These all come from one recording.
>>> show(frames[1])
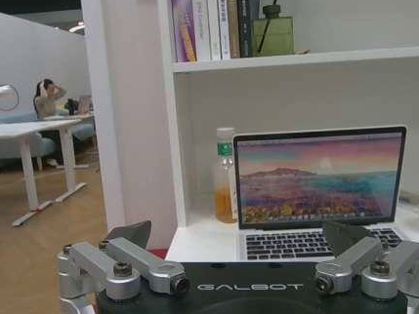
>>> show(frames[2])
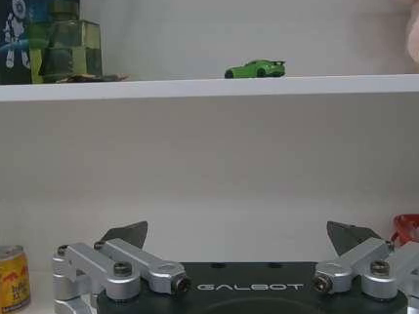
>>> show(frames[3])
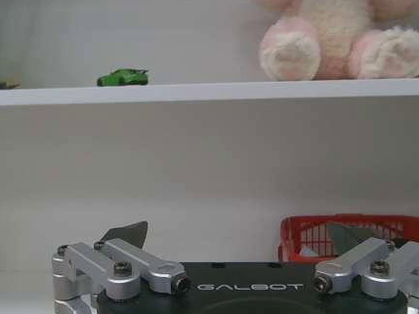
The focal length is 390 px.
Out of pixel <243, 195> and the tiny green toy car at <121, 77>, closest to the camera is the tiny green toy car at <121, 77>.
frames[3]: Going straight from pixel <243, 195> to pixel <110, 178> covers 24.1 centimetres.
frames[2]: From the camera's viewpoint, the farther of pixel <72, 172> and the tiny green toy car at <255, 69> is pixel <72, 172>.
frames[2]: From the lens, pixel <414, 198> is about 64.5 centimetres away.
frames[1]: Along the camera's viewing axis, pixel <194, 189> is 100.7 centimetres out.
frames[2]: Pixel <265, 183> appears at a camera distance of 66.5 centimetres.
